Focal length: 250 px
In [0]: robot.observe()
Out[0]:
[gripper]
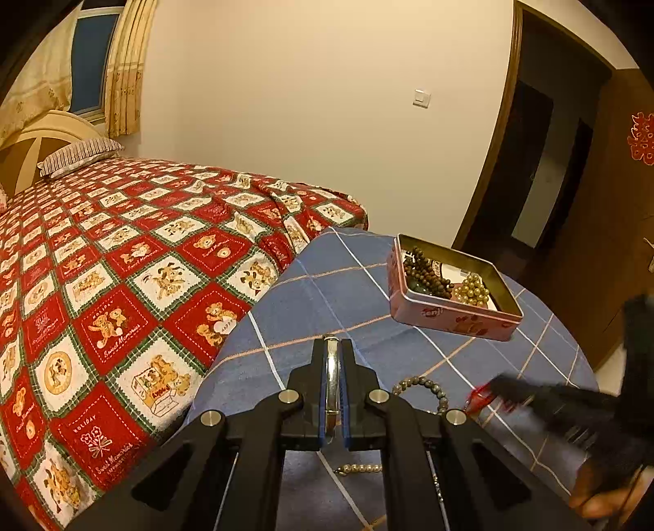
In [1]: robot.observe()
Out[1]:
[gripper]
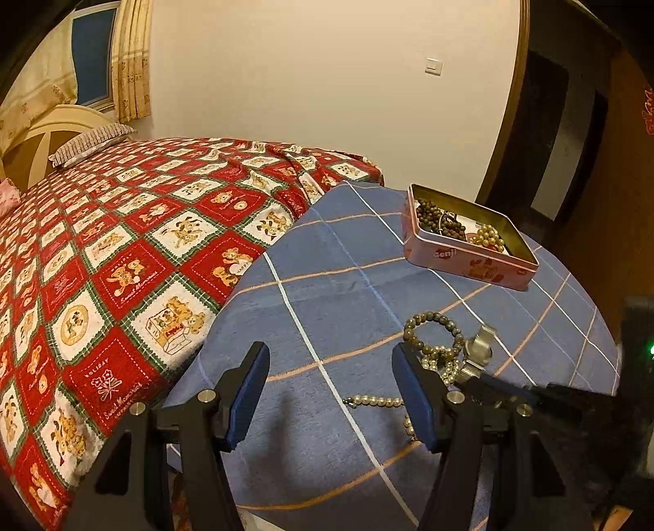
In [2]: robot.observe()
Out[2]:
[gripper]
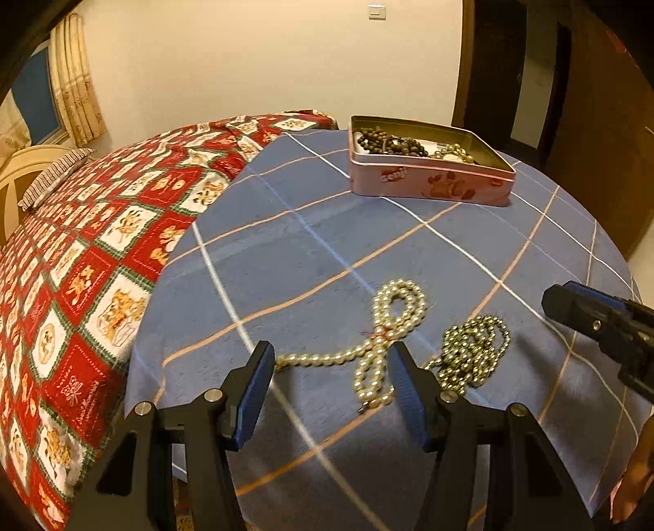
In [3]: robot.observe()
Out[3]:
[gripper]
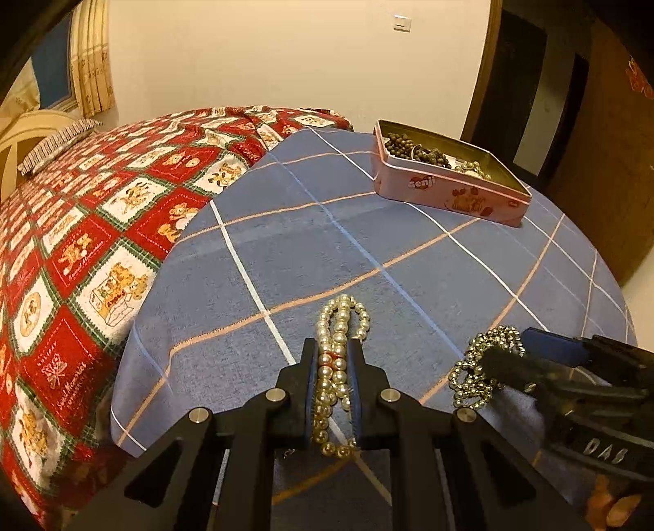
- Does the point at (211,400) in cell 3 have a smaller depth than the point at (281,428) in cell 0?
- no
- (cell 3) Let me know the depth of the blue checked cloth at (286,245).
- 18.0 centimetres
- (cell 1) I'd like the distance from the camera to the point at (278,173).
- 42.9 centimetres
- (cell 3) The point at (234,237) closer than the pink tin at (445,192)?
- yes
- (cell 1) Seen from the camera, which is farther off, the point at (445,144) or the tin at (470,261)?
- the point at (445,144)
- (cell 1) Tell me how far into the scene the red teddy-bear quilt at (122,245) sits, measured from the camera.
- 24.7 centimetres
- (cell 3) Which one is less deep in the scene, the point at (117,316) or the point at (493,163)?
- the point at (117,316)
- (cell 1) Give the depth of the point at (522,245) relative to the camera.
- 30.6 centimetres
